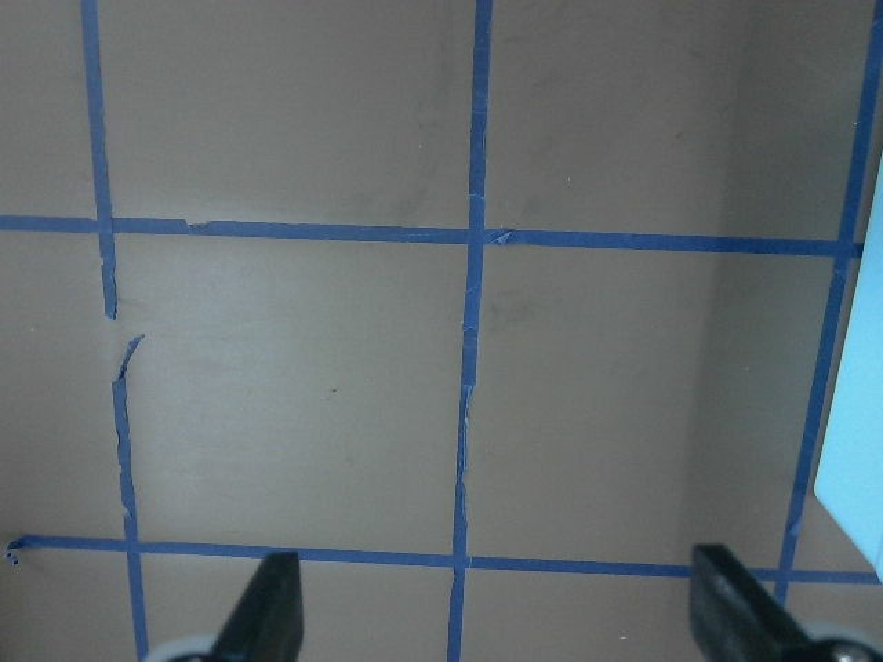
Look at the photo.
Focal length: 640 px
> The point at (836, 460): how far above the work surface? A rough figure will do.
22 millimetres
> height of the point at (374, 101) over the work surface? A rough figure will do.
0 millimetres
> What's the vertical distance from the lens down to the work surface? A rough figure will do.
423 millimetres
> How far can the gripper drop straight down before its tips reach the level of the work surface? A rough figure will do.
280 millimetres
